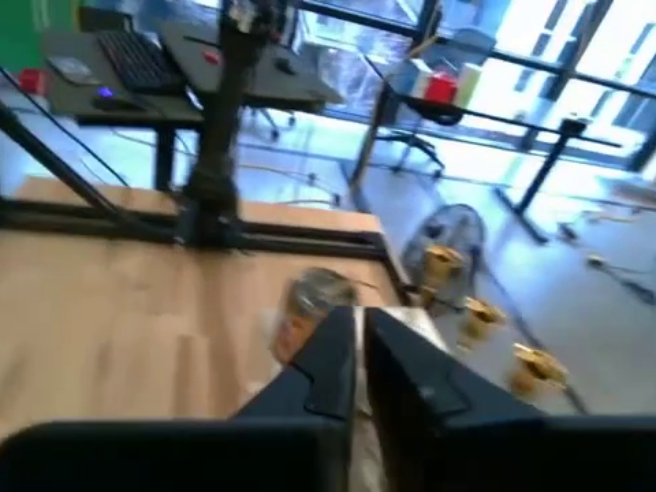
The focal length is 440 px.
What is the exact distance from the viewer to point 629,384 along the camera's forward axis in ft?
7.19

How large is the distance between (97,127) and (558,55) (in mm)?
4356

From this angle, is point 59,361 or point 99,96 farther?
point 99,96

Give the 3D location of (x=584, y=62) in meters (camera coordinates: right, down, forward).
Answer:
(2.455, -1.764, 4.221)

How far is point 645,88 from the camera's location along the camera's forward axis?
4.50 metres

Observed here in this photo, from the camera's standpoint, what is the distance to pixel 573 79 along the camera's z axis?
14.060ft

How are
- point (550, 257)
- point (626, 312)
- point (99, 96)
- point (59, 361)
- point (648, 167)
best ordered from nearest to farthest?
point (59, 361) < point (99, 96) < point (626, 312) < point (550, 257) < point (648, 167)

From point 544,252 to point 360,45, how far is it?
2.15 m

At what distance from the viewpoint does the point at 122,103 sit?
109.0cm

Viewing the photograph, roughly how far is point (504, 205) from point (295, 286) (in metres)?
3.45

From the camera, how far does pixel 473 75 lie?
237.1 cm

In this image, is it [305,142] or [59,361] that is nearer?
[59,361]

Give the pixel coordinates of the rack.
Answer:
(364, 335)

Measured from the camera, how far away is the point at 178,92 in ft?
4.03

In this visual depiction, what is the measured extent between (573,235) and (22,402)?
12.052ft

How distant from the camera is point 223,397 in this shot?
23.91 inches

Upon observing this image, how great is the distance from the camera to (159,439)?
0.111ft

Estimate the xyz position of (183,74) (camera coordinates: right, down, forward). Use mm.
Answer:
(-408, -484, 1235)
